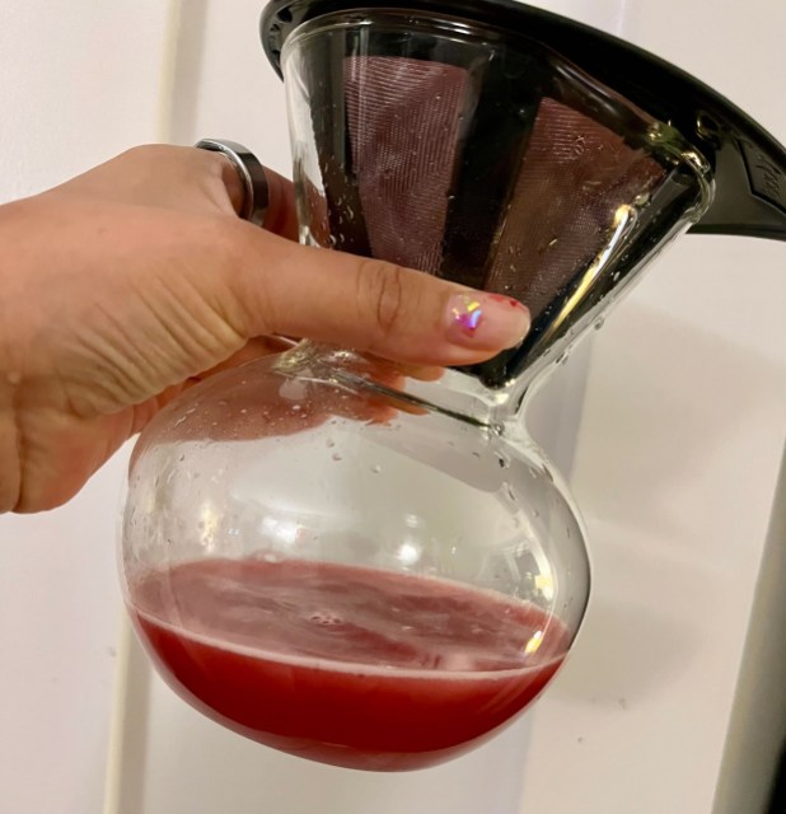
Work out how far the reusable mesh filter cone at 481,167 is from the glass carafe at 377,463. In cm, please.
6.7 centimeters

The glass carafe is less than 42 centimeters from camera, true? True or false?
true

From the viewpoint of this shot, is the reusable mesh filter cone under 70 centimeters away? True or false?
true

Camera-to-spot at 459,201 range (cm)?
29.9 centimeters

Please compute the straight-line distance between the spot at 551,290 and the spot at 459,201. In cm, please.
3.3 centimeters

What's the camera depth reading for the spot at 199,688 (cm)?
30.9 centimeters

